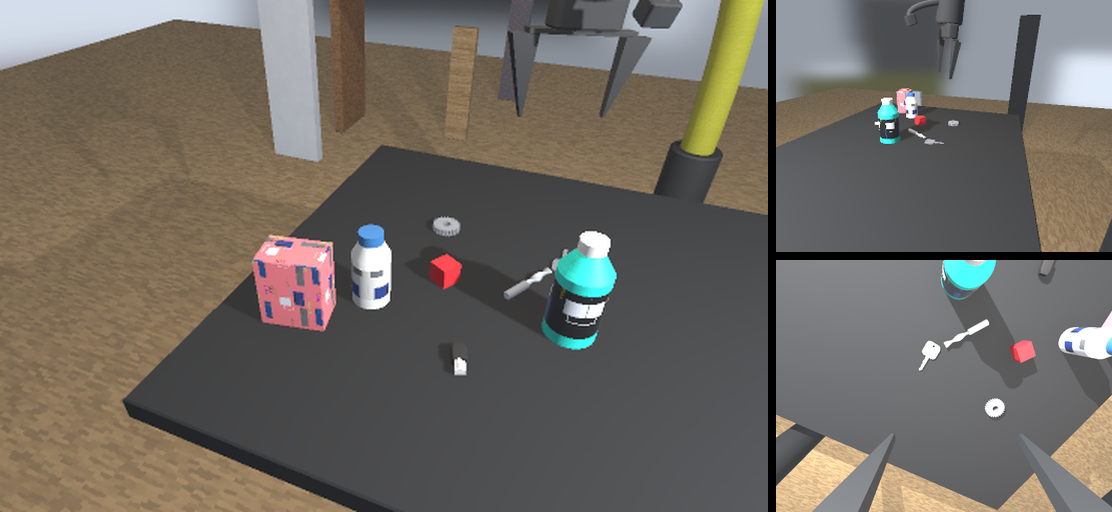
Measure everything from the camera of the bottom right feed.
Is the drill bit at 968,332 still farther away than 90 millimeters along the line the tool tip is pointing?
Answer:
yes
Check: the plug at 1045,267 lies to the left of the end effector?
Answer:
no
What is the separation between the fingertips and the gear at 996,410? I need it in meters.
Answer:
0.229 meters
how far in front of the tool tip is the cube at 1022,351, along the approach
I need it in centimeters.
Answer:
17.7 centimeters
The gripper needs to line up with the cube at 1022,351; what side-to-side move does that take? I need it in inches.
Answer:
right 4.9 inches
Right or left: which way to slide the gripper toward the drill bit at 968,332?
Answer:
right
